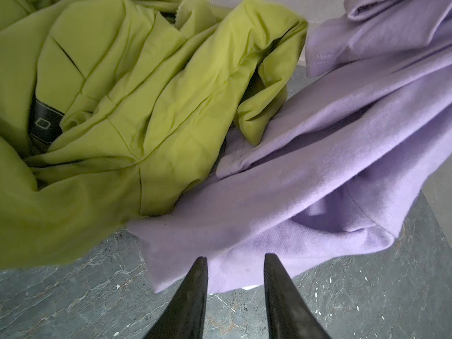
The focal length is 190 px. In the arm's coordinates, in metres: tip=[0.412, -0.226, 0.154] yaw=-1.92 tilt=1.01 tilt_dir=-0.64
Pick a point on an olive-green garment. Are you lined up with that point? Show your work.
Olive-green garment: pixel (147, 81)
Going straight down, the gripper lands at: (181, 270)
Offset right in the picture ≈ -0.062 m
Offset up in the picture ≈ 0.119 m
Picture right, in the arm's axes = (cos(yaw), sin(yaw)) = (cos(-1.92), sin(-1.92)) = (-0.342, -0.940)
Picture up, in the arm's axes = (-sin(yaw), cos(yaw)) = (0.940, -0.342)
Move = offset right · picture right + offset up · picture up = -0.062 · (-0.342, -0.940) + 0.119 · (0.940, -0.342) = (0.133, 0.018) m
New position = tip + move = (0.412, -0.226) + (0.133, 0.018) = (0.545, -0.208) m
Length of the move = √(0.133² + 0.018²) = 0.134 m
Lined up (within 0.02 m)? 0.134 ≥ 0.02, so no
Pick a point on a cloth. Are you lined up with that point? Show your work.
Cloth: pixel (309, 197)
Going straight down, the gripper lands at: (181, 270)
Offset right in the picture ≈ 0.036 m
Offset up in the picture ≈ 0.035 m
Picture right, in the arm's axes = (cos(yaw), sin(yaw)) = (cos(-1.92), sin(-1.92)) = (-0.342, -0.940)
Picture up, in the arm's axes = (-sin(yaw), cos(yaw)) = (0.940, -0.342)
Move = offset right · picture right + offset up · picture up = 0.036 · (-0.342, -0.940) + 0.035 · (0.940, -0.342) = (0.021, -0.046) m
New position = tip + move = (0.412, -0.226) + (0.021, -0.046) = (0.433, -0.272) m
Length of the move = √(0.021² + (-0.046)²) = 0.051 m
Lined up (within 0.02 m)? 0.051 ≥ 0.02, so no
